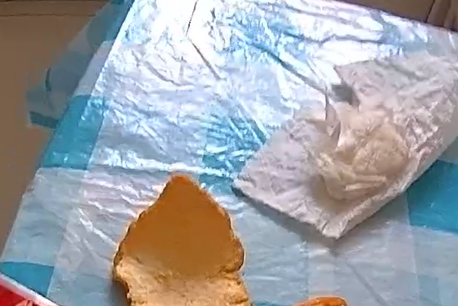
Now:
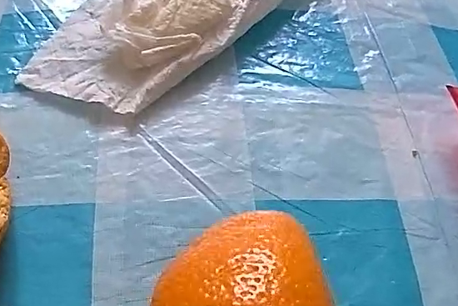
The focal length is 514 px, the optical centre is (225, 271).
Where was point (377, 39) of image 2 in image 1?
out of view
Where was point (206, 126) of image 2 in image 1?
[388, 257]
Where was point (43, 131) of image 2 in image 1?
[262, 237]
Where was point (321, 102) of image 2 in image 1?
out of view
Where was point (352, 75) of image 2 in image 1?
out of view
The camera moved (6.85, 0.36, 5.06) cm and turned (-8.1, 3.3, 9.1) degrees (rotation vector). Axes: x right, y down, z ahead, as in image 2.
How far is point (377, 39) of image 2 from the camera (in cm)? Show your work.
Same point in image 1: out of view, so can't triangulate
Depth ≈ 22.6 cm
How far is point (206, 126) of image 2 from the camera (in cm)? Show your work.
Same point in image 1: (388, 257)
Lens distortion: too large to triangulate
Depth ≈ 19.2 cm
